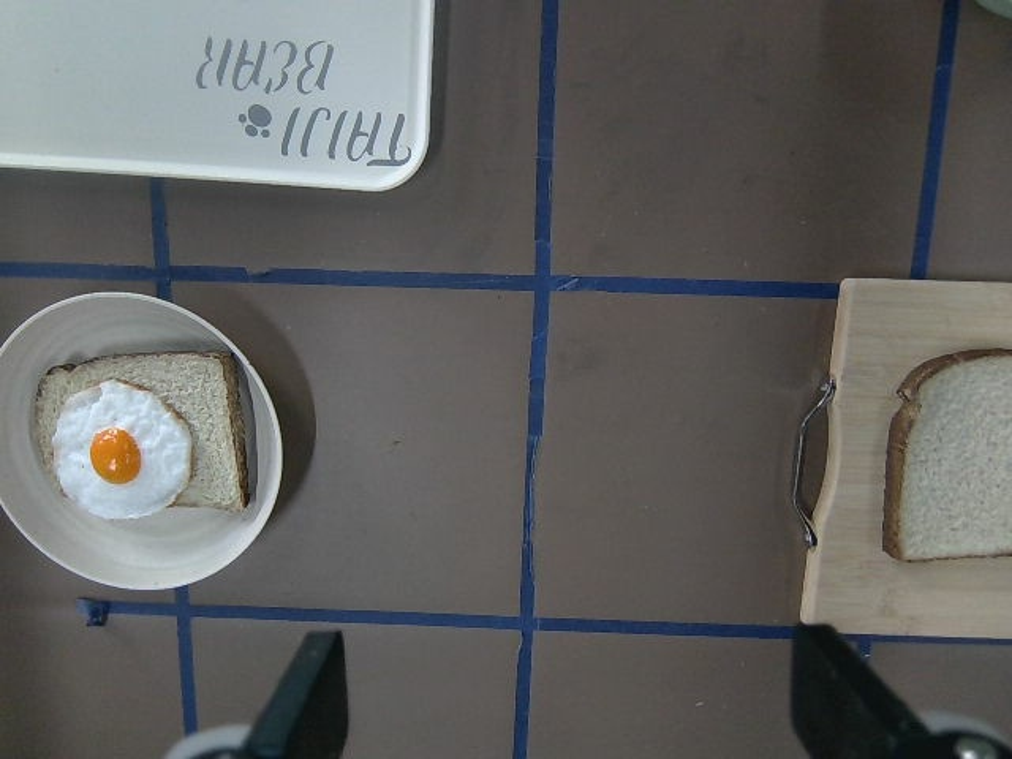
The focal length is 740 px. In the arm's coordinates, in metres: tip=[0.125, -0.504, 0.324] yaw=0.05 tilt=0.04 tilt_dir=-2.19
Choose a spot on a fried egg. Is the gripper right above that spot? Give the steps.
Fried egg: pixel (120, 443)
Spot straight below the gripper: (539, 398)
Offset right in the picture ≈ -0.265 m
Offset up in the picture ≈ -0.018 m
Picture right, in the arm's axes = (cos(yaw), sin(yaw)) = (cos(0.05), sin(0.05)) = (0.999, 0.050)
Picture up, in the arm's axes = (-sin(yaw), cos(yaw)) = (-0.050, 0.999)
Move = offset right × picture right + offset up × picture up = -0.265 × (0.999, 0.050) + (-0.018) × (-0.050, 0.999) = (-0.264, -0.031) m
Goal = tip + move = (0.125, -0.504) + (-0.264, -0.031) = (-0.139, -0.535) m
Distance to move = √((-0.264)² + (-0.031)²) = 0.266 m
Lined up (within 0.02 m)? 0.266 ≥ 0.02, so no
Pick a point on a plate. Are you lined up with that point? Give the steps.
Plate: pixel (166, 549)
Spot straight below the gripper: (539, 398)
Offset right in the picture ≈ -0.256 m
Offset up in the picture ≈ -0.098 m
Picture right, in the arm's axes = (cos(yaw), sin(yaw)) = (cos(0.05), sin(0.05)) = (0.999, 0.050)
Picture up, in the arm's axes = (-sin(yaw), cos(yaw)) = (-0.050, 0.999)
Move = offset right × picture right + offset up × picture up = -0.256 × (0.999, 0.050) + (-0.098) × (-0.050, 0.999) = (-0.251, -0.111) m
Goal = tip + move = (0.125, -0.504) + (-0.251, -0.111) = (-0.126, -0.615) m
Distance to move = √((-0.251)² + (-0.111)²) = 0.274 m
Lined up (within 0.02 m)? 0.274 ≥ 0.02, so no
